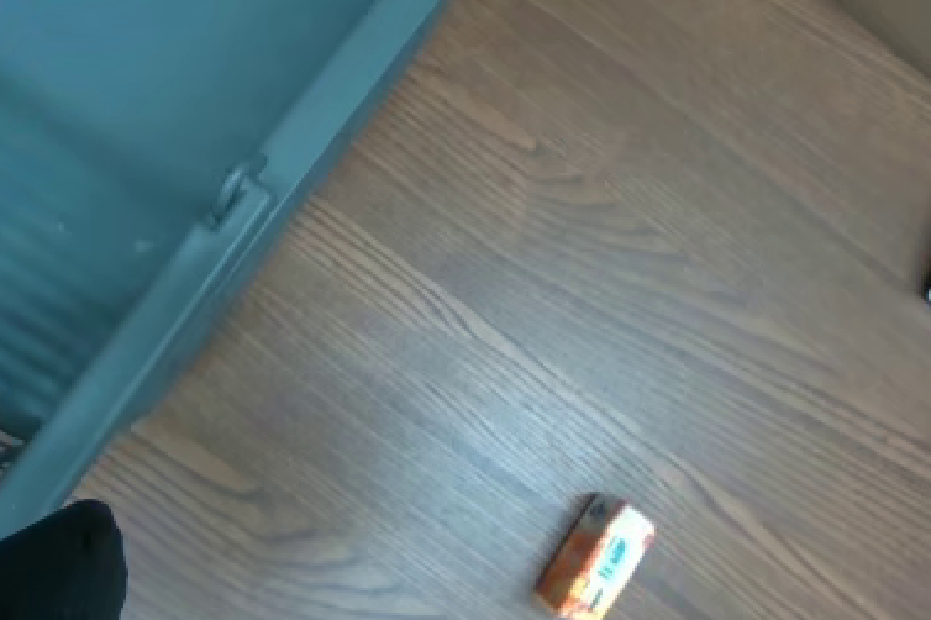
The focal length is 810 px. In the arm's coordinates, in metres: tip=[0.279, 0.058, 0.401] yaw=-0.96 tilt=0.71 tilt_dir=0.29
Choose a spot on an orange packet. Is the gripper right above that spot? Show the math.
Orange packet: at (611, 537)
Where the gripper would land: (345, 458)
Gap right in the picture ≈ 0.153 m
Gap up in the picture ≈ -0.043 m
Picture right, in the arm's axes = (cos(yaw), sin(yaw)) = (cos(-0.96), sin(-0.96)) = (0.574, -0.819)
Picture up, in the arm's axes = (-sin(yaw), cos(yaw)) = (0.819, 0.574)
Move = gap right * picture right + gap up * picture up = 0.153 * (0.574, -0.819) + (-0.043) * (0.819, 0.574) = (0.053, -0.150) m
Goal = tip + move = (0.279, 0.058) + (0.053, -0.150) = (0.332, -0.092) m
Distance to move = sqrt(0.053^2 + (-0.150)^2) = 0.159 m
Lined up (within 0.02 m)? 0.159 >= 0.02, so no
